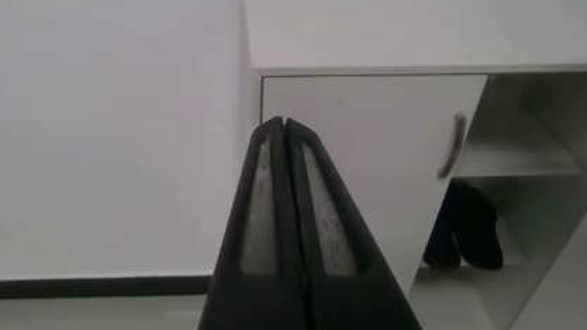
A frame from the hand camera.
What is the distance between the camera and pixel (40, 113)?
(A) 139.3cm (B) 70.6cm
(B)
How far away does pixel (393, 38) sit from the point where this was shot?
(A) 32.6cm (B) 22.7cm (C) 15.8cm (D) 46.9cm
(D)
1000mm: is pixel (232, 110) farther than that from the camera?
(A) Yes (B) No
(B)
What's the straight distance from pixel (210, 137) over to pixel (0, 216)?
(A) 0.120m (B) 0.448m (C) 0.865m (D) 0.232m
(B)
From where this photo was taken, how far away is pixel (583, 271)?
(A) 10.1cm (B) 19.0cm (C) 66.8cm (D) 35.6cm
(C)
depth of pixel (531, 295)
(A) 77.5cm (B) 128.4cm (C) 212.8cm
(A)
